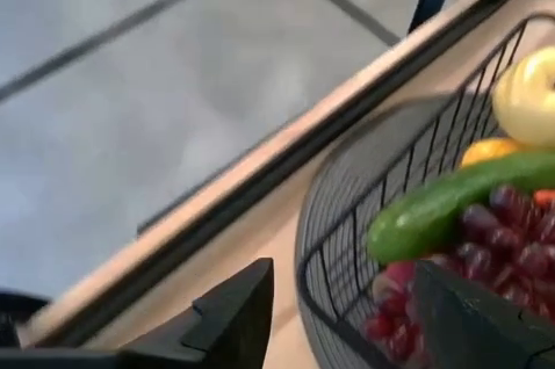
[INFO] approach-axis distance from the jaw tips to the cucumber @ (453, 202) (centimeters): 11.9
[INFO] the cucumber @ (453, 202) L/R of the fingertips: right
